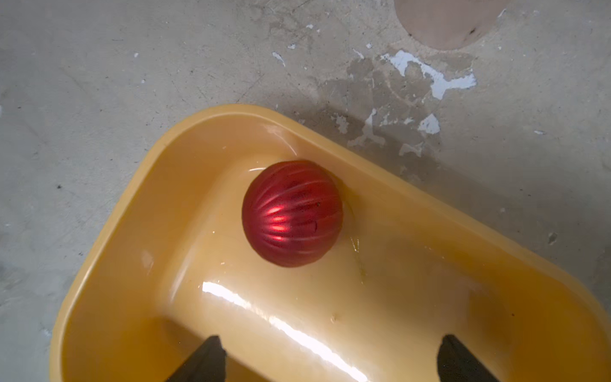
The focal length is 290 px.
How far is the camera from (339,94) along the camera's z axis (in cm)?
20.8

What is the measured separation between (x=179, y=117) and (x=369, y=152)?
0.139m

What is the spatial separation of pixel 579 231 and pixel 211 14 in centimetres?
30.2

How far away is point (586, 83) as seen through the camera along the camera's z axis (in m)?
0.193

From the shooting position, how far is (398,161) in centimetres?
19.9

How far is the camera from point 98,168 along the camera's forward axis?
217 millimetres

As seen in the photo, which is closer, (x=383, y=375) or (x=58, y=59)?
(x=383, y=375)

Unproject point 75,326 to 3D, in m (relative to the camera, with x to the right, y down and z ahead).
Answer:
(-0.105, 0.058, 0.142)

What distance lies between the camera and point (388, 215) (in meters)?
0.186

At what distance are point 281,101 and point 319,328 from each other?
14.9 centimetres

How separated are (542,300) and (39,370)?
31.2 cm

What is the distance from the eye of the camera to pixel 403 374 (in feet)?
0.598

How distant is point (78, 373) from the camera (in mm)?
142

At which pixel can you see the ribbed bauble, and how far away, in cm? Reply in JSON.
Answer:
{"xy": [291, 214], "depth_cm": 14.8}

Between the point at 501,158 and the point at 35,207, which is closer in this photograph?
the point at 501,158

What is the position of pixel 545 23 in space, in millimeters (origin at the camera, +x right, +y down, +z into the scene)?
(181, -117, 200)

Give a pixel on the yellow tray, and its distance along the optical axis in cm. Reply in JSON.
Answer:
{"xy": [108, 290], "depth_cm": 15.3}

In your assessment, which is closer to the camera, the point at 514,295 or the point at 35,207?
the point at 514,295

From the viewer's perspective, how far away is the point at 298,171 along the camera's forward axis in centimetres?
15.5
